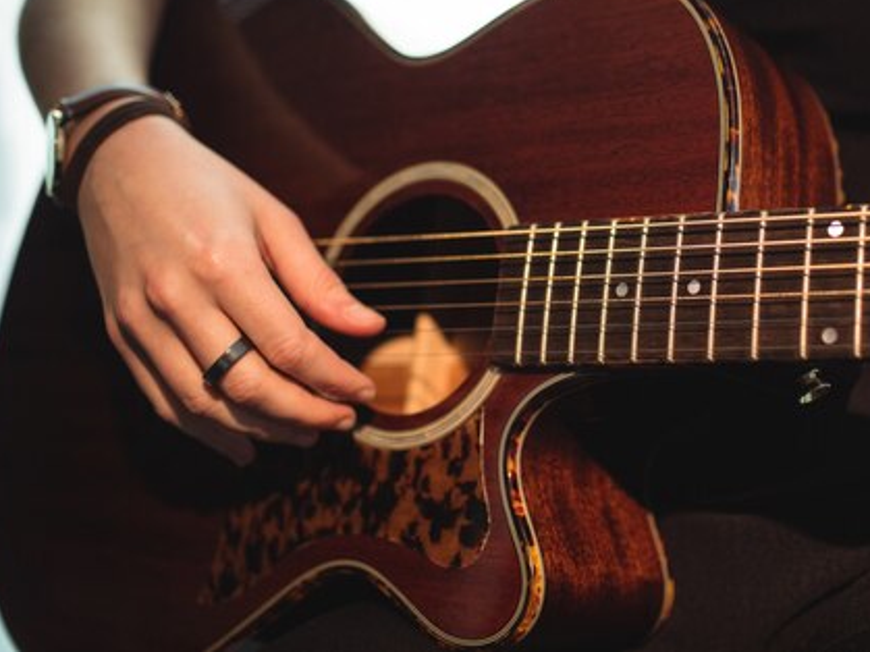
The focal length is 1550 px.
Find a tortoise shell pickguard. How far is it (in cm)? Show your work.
Position in the image: (364, 507)
Edge pixels: (216, 549), (482, 476)
Size in the image = √((482 - 216)² + (549 - 476)²) = 276 px
Actual size ≈ 11.9 cm
Depth = focal length × actual size / size in the image = 1550 × 11.9 / 276 = 66.8 cm
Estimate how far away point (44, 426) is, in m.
0.799
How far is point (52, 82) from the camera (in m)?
0.819
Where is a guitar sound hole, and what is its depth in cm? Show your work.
Position in the image: (422, 300)
Edge pixels: (414, 414), (430, 196)
Size in the image = √((430 - 414)² + (414 - 196)²) = 219 px
Actual size ≈ 10.3 cm
Depth = focal length × actual size / size in the image = 1550 × 10.3 / 219 = 72.9 cm
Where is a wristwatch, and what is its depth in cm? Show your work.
Position in the image: (88, 106)
Edge pixels: (48, 150), (152, 88)
Size in the image = √((152 - 48)² + (150 - 88)²) = 121 px
Actual size ≈ 5.9 cm
Depth = focal length × actual size / size in the image = 1550 × 5.9 / 121 = 75.6 cm
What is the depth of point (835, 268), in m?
0.543
